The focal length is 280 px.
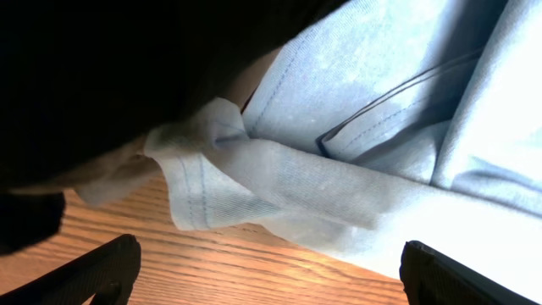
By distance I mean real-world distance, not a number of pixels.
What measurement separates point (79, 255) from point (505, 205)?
252 millimetres

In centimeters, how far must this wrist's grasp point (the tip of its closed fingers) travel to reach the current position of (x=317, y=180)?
5.3

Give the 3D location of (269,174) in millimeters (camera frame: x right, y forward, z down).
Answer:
(-1, 134, 10)

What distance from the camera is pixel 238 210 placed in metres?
0.145

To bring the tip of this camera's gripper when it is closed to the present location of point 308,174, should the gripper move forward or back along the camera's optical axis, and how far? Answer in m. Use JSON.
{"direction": "forward", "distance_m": 0.042}

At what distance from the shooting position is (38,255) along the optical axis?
17.1 cm

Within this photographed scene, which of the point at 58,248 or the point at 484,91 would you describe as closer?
the point at 484,91

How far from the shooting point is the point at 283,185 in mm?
136

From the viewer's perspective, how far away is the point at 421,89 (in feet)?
0.460

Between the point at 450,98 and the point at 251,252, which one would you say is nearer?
the point at 450,98

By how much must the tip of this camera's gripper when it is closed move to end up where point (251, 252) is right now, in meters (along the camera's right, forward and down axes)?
(-0.012, 0.075, 0.028)

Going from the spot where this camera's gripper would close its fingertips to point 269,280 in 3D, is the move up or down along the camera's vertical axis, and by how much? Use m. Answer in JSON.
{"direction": "down", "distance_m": 0.048}

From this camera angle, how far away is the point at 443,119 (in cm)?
14.3

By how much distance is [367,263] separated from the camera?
6.47 inches

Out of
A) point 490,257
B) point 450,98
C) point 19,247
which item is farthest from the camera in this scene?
point 490,257

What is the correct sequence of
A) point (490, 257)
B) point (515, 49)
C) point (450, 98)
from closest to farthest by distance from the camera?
point (515, 49) < point (450, 98) < point (490, 257)

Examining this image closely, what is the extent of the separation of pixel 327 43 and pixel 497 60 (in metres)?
0.074

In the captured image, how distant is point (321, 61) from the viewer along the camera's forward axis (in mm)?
137

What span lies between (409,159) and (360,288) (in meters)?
0.094

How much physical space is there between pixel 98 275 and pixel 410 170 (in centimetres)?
13.9

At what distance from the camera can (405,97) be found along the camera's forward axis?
0.142 m

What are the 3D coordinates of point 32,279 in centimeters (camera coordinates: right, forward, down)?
(-15.5, 17.6, 8.1)

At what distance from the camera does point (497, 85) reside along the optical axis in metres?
0.123

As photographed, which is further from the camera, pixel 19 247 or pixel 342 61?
pixel 342 61

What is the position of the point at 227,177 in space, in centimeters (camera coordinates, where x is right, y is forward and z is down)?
(-2.2, 13.8, 1.2)

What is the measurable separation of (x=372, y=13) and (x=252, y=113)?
7.5 cm

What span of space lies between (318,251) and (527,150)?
12.2cm
